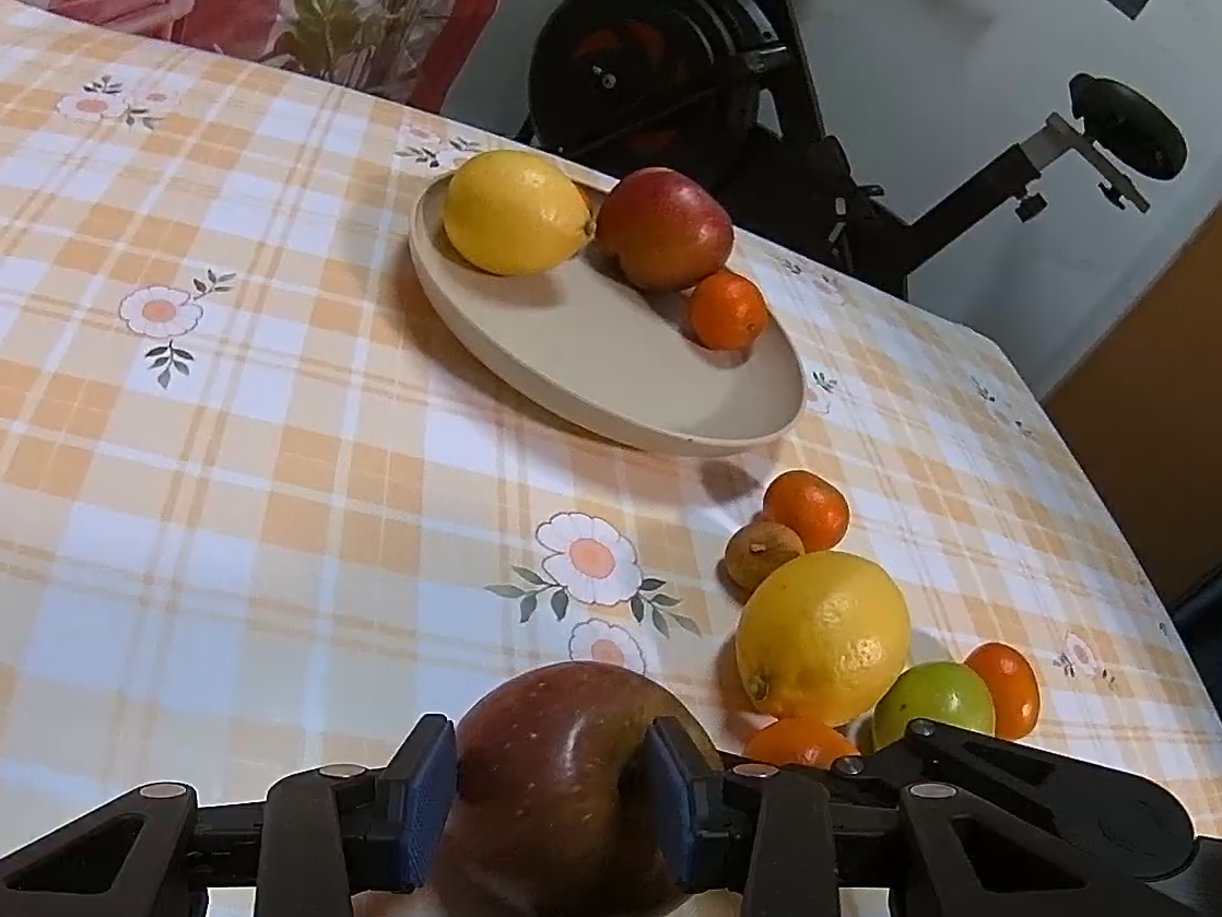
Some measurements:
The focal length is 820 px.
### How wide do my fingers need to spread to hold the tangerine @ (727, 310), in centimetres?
3.9 centimetres

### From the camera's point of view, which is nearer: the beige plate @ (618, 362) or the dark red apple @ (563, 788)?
The dark red apple

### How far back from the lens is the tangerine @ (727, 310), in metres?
0.377 metres

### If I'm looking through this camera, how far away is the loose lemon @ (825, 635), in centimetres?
23.7 centimetres

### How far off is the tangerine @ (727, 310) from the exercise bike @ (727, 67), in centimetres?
105.4 centimetres

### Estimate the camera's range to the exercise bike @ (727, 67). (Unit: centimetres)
116.1 centimetres

